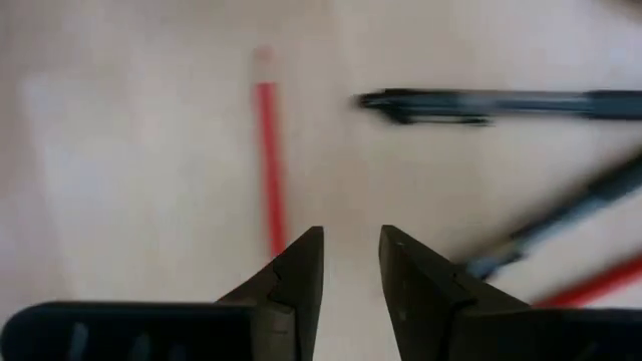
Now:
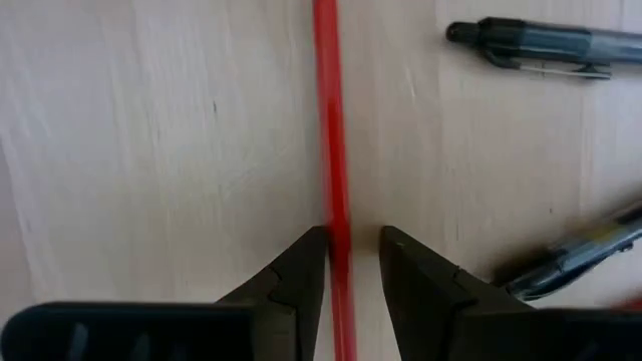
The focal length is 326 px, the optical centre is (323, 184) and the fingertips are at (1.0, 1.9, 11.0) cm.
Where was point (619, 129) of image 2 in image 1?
[506, 159]
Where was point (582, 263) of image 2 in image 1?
[484, 270]
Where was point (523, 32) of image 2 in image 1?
[412, 98]
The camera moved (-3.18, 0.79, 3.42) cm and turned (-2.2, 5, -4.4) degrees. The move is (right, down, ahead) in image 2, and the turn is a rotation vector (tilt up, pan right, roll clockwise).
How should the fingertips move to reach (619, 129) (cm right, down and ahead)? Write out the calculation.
Match in image 1: (506, 159)
Lens distortion: small
Corrected for the turn = (506, 159) rotated by (2.2, -5, 4.4) degrees = (472, 160)
Parallax in x = 472 - 619 = -147 px
Pixels from centre = 472 - 323 = 149 px
Depth = (focal length · move right - pixels from centre · move ahead) / parallax = (326 · (-3.18) - 149 · 3.42) / (-147) = (-1036.68 - 509.58) / (-147) = -1546.26 / (-147) = 10.5 cm
Right of the camera ≈ 9.7 cm
Down from the camera ≈ -1.8 cm
Offset = (right, down, depth) - fingertips = (9.7, -1.8, 10.5) - (1.0, 1.9, 11.0) = (8.7, -3.7, -0.5) cm
Between the fingers? no
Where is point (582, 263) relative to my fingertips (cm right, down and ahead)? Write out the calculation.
Match in image 1: (484, 270)
Lens distortion: small
Corrected for the turn = (484, 270) rotated by (2.2, -5, 4.4) degrees = (443, 264)
Parallax in x = 443 - 582 = -139 px
Pixels from centre = 443 - 323 = 120 px
Depth = (focal length · move right - pixels from centre · move ahead) / parallax = (326 · (-3.18) - 120 · 3.42) / (-139) = (-1036.68 - 410.4) / (-139) = -1447.08 / (-139) = 10.4 cm
Right of the camera ≈ 8.4 cm
Down from the camera ≈ 2.6 cm
Offset = (right, down, depth) - fingertips = (8.4, 2.6, 10.4) - (1.0, 1.9, 11.0) = (7.4, 0.7, -0.6) cm
Between the fingers? no
